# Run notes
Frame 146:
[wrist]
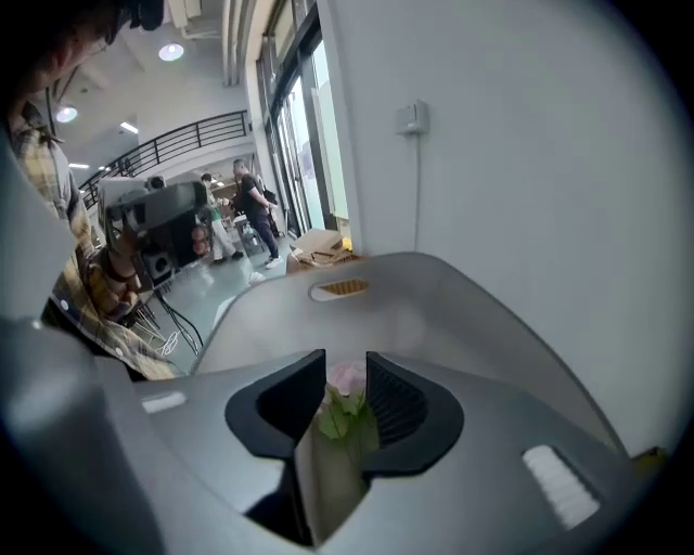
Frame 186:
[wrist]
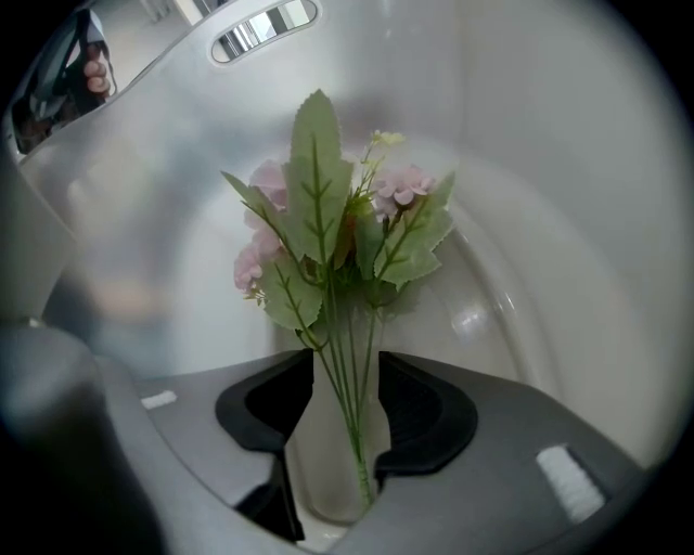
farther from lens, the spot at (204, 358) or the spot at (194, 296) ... the spot at (194, 296)
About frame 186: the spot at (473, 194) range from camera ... 171 millimetres
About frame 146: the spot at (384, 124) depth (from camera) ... 402 millimetres
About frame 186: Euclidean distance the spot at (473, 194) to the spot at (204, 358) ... 428 millimetres
